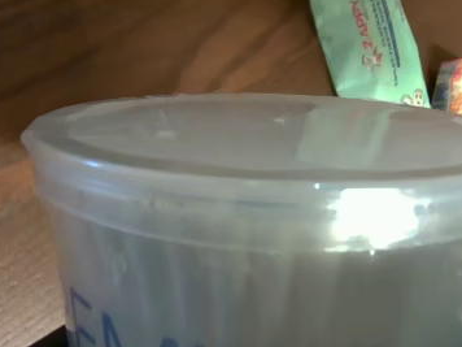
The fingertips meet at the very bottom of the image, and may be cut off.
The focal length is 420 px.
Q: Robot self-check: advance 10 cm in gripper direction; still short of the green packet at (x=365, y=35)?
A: Yes.
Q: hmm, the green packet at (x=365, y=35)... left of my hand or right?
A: Right.
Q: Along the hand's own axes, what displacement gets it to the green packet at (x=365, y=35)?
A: Right 6.3 cm, up 4.1 cm, forward 21.4 cm.
